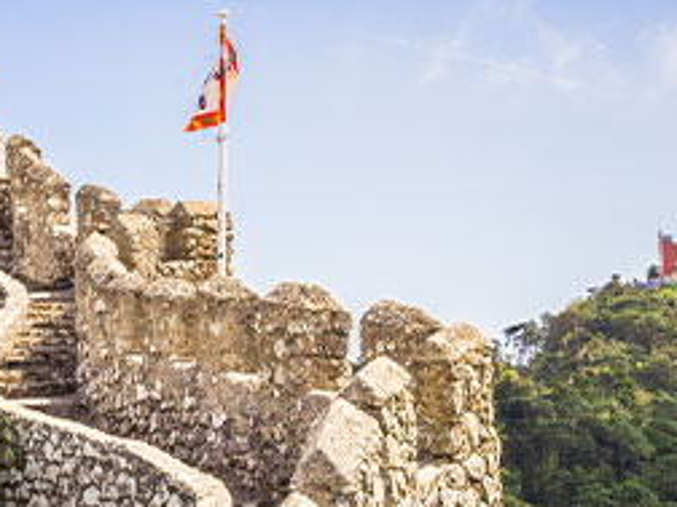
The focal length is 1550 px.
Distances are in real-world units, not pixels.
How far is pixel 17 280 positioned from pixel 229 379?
660 centimetres

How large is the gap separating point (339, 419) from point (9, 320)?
7532 millimetres

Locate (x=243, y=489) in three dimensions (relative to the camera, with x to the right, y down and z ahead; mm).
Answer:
(-637, 1588, 10321)

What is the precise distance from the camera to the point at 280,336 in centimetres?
1018

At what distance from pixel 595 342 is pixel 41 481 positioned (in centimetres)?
6047

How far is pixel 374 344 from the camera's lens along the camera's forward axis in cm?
993

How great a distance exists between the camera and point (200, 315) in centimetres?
1103

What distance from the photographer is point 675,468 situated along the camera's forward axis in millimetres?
50993

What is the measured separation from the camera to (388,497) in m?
8.10

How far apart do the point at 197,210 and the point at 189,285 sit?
405 centimetres

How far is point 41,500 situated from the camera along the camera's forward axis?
11428 millimetres

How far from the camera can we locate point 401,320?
9788 mm

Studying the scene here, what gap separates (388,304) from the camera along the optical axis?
9.95 meters

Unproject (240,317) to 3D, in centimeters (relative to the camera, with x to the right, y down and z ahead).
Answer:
(-67, 44, 1054)

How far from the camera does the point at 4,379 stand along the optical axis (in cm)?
1368

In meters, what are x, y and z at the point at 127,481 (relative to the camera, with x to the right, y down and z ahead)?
(-1.43, 1.55, 10.38)
